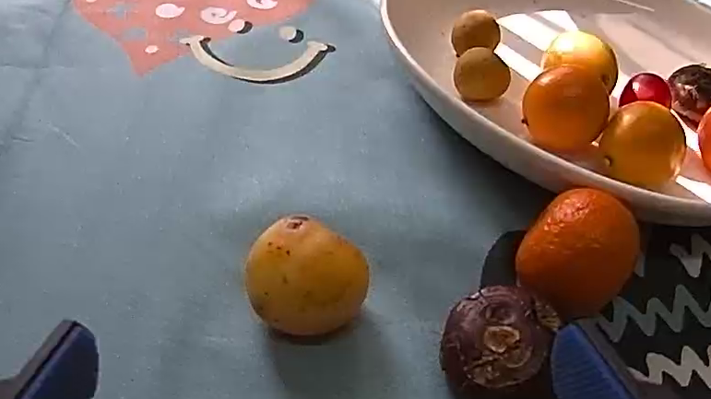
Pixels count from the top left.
Once the image is turned upside down by a half-turn rotation, is the small yellow fruit @ column 304, row 275 on the right or left of the dark wrinkled fruit @ column 499, row 333?
right

Camera's view: is leftward or rightward the way to push the dark wrinkled fruit @ column 499, row 333 so it ends up touching the small yellow fruit @ column 304, row 275?
leftward

